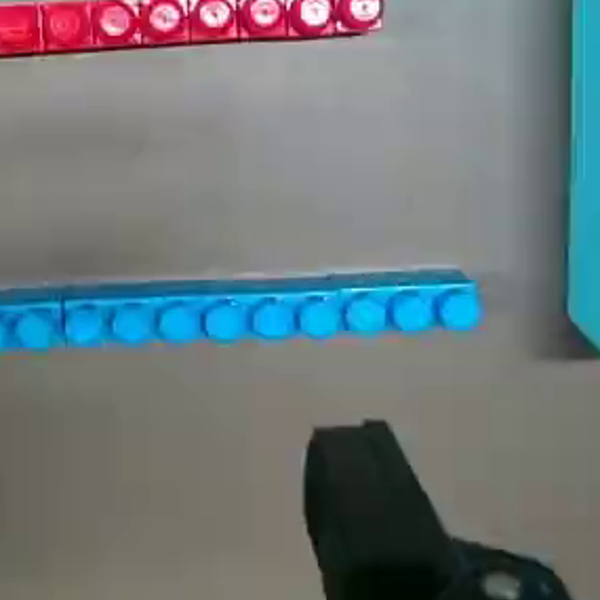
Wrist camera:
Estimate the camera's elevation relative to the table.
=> 57.1 cm
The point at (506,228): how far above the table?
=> 0.0 cm
